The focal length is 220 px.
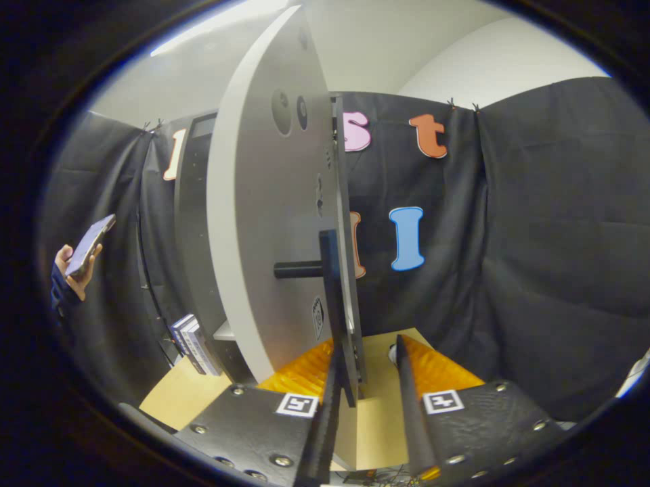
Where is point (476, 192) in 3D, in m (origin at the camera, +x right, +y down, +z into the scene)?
(0.668, -0.280, 0.809)

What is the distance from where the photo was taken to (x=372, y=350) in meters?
0.723

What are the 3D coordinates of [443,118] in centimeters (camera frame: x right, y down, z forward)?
(52.2, -71.4, 79.3)

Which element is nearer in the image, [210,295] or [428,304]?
[210,295]

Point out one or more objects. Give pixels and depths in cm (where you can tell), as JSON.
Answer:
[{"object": "table", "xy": [183, 396]}, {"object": "cabinet", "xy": [193, 223], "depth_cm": 46.6}, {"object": "black handle", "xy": [316, 270]}, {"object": "door", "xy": [258, 223]}, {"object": "phone", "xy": [90, 245]}]

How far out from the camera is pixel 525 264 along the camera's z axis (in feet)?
1.946

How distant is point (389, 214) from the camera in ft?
2.793

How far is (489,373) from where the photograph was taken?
26.37 inches

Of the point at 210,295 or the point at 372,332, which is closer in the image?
the point at 210,295

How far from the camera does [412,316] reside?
883 millimetres

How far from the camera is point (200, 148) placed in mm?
457

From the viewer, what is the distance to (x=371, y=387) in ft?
1.684

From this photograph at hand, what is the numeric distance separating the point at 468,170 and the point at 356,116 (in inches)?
22.64

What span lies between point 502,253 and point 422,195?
460 mm

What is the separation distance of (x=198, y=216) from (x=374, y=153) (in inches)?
27.69

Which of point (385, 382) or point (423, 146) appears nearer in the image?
point (385, 382)

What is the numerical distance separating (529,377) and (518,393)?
1000 millimetres

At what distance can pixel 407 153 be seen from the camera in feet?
2.701
